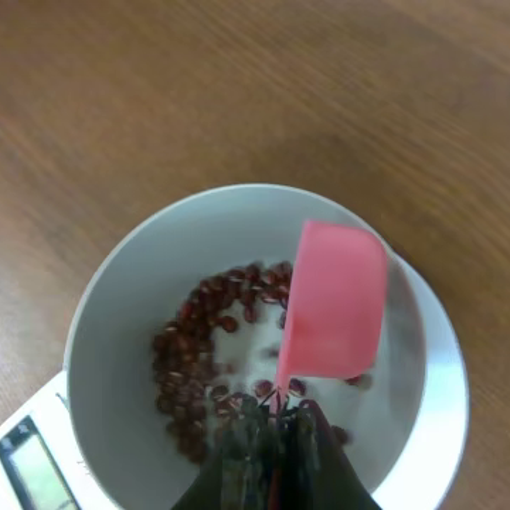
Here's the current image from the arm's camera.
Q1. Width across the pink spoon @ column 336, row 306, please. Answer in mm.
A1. My estimate is 24 millimetres.

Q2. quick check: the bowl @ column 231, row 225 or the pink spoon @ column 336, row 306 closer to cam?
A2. The pink spoon is closer.

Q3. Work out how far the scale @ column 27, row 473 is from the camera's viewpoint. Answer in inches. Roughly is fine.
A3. 8 inches or so.

